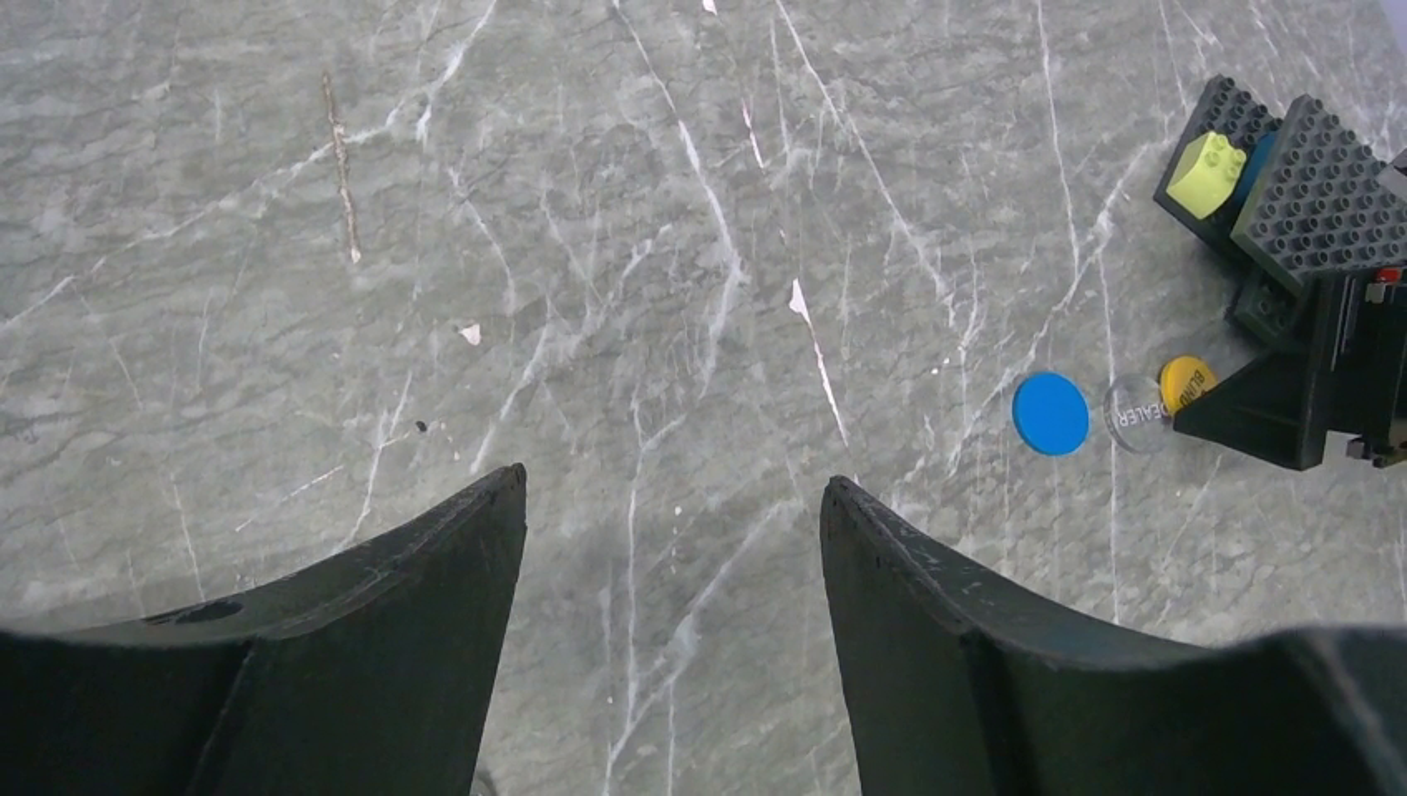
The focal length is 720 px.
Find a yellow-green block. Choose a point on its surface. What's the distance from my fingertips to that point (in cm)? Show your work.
Where the fingertips would meet: at (672, 486), depth ~ 14.9 cm
Yellow-green block: at (1213, 161), depth ~ 46.7 cm
Ahead = object depth - fingertip depth = 46.7 - 14.9 = 31.8 cm
Right of the fingertips ~ 34.4 cm
Down from the fingertips ~ -17.6 cm
Straight-line distance = sqrt(ahead**2 + right**2 + down**2) = sqrt(31.8**2 + 34.4**2 + (-17.6)**2) = 50.0 cm
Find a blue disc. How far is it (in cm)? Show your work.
Pixel: (1047, 407)
Edge pixels: (1051, 373), (1051, 455)
Size in pixels = 455 - 373 = 82 px
Physical size ~ 5.0 cm
Distance = focal length * physical size / size in pixels = 720 * 5.0 / 82 = 43.9 cm
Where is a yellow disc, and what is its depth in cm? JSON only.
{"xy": [1185, 382], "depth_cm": 45.2}
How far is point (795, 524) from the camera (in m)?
0.378
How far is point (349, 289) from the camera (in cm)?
34.8
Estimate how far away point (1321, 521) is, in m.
0.467
